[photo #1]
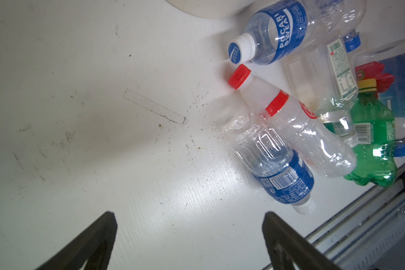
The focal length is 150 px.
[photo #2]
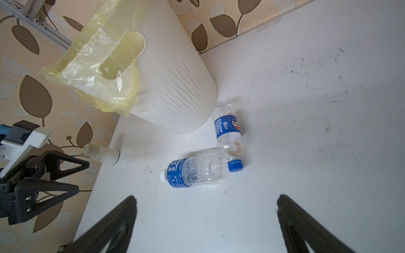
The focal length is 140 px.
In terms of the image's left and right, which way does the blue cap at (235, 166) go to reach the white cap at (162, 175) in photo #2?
left
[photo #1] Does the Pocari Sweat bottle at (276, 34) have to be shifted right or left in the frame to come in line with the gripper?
left
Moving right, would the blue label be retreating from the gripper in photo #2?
nope
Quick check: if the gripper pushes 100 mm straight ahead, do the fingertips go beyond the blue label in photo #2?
nope
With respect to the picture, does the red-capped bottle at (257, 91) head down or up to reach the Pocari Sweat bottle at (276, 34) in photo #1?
up
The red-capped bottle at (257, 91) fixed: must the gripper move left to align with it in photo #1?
nope
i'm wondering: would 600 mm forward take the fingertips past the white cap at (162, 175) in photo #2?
yep
